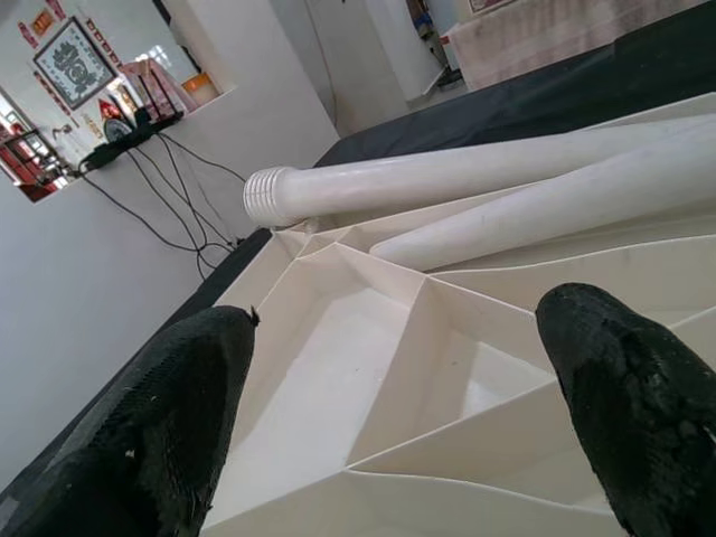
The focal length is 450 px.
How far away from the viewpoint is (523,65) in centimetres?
112.8

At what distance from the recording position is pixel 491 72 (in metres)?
1.151

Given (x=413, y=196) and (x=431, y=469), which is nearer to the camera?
(x=431, y=469)

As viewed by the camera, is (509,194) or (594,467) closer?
(594,467)

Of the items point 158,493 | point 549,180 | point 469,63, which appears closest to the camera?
point 158,493

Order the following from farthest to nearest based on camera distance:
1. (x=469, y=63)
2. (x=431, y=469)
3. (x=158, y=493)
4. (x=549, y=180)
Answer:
(x=469, y=63), (x=549, y=180), (x=431, y=469), (x=158, y=493)

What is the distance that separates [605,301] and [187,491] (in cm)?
7.9

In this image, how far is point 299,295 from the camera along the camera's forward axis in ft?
1.070

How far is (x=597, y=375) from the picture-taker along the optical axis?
0.076 metres

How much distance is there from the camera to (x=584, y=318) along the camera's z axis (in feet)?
0.274

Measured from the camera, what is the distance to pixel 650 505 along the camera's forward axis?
6.5 cm

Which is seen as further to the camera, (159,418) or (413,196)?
(413,196)

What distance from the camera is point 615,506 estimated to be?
73 mm

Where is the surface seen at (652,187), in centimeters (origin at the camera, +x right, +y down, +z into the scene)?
(13.0, -3.4, 19.4)

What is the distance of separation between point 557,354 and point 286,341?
239 millimetres

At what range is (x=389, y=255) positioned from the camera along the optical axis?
11.30 inches

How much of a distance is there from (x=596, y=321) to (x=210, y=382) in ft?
0.224

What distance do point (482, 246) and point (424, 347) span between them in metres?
0.072

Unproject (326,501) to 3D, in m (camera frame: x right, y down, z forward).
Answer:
(-0.009, 0.081, 0.157)

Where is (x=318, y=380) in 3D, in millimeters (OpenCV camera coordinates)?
(-21, 68, 269)

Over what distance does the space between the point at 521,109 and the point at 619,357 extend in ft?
1.466

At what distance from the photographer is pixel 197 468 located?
0.071 meters

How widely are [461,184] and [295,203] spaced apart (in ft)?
0.431
